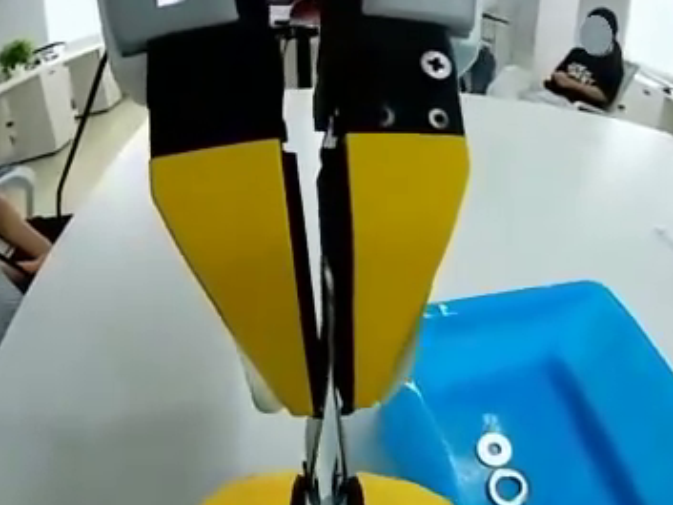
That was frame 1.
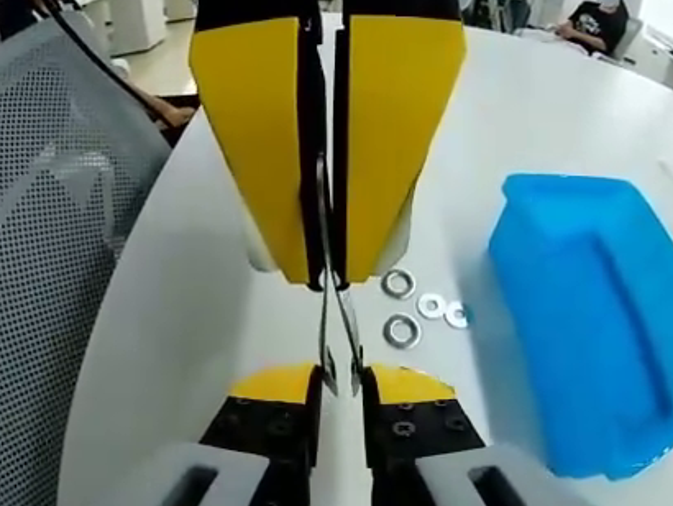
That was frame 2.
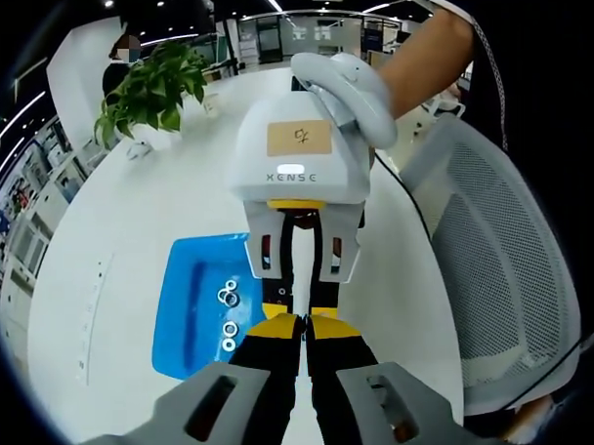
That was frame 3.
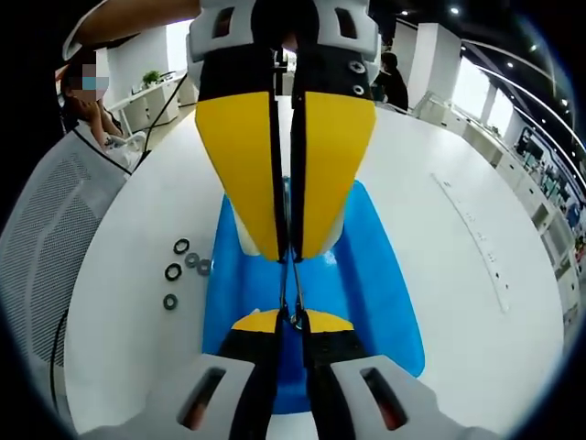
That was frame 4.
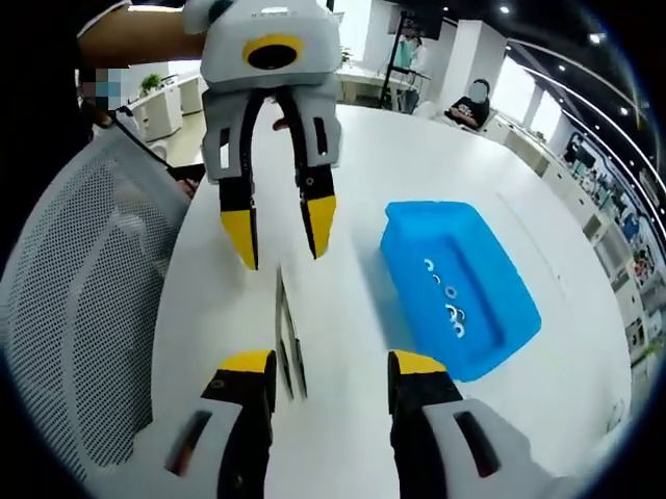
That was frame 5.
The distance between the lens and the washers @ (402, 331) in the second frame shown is 17.3 cm.
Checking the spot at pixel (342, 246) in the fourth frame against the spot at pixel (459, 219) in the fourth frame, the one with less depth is the spot at pixel (342, 246) in the fourth frame.
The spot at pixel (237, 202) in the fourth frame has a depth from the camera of 4.9 cm.
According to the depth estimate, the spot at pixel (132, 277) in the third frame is 25.7 cm from the camera.
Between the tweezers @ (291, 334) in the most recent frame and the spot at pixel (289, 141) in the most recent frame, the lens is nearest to the tweezers @ (291, 334) in the most recent frame.
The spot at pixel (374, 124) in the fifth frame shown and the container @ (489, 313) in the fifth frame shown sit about 51.2 cm from each other.
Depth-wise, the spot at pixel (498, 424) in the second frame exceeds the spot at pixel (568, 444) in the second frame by 2.8 cm.
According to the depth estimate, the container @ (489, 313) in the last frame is 19.1 cm from the camera.
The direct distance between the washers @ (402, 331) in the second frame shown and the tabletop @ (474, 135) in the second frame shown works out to 21.2 cm.
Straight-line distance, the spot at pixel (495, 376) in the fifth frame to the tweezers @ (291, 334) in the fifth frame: 20.4 cm.
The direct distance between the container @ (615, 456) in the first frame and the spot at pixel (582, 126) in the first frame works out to 64.5 cm.
